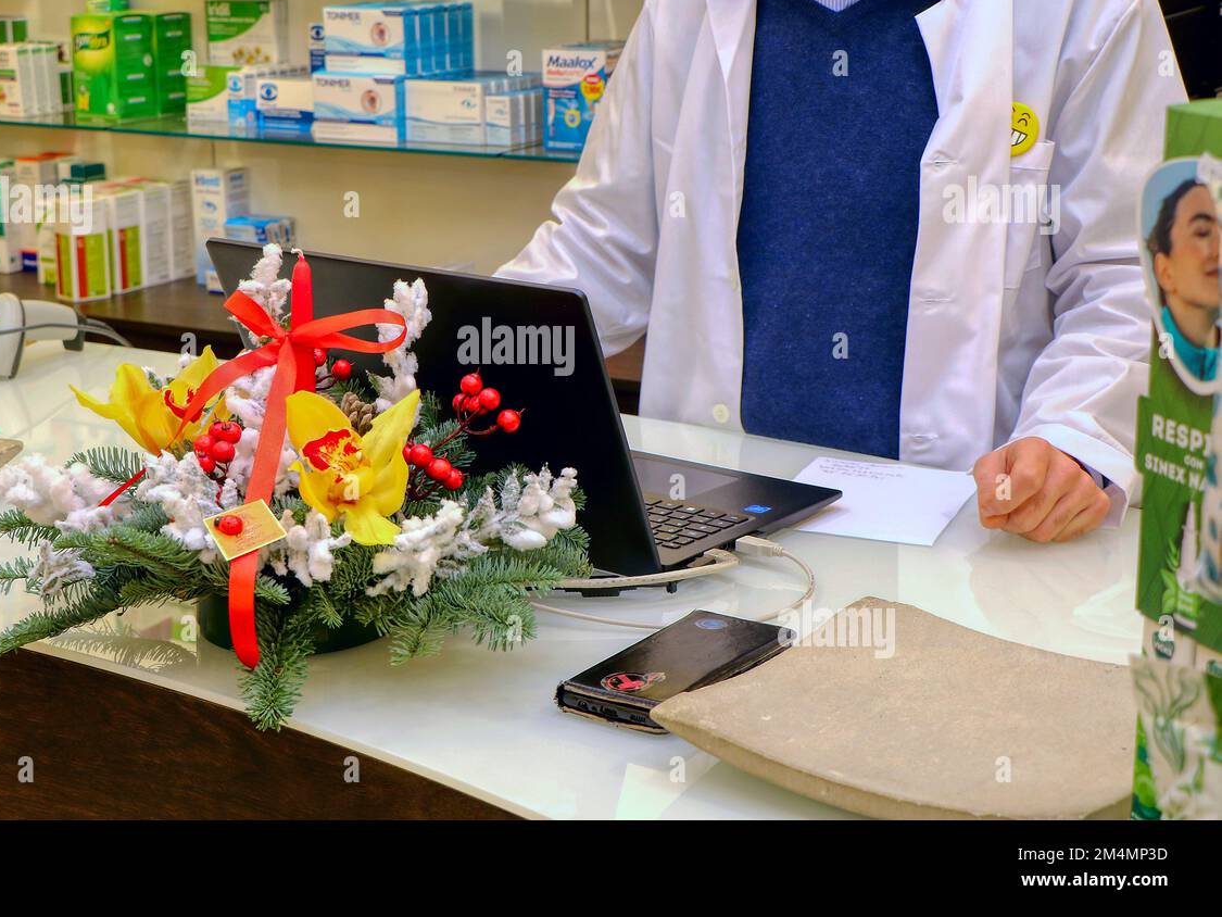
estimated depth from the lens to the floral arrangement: 4.8 feet.
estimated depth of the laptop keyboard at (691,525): 5.5 feet.
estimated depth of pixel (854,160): 7.0 feet.
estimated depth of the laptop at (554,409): 5.1 feet.
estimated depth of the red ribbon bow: 4.8 feet.
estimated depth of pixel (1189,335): 3.7 feet.
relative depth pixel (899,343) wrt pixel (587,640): 1.9 feet.
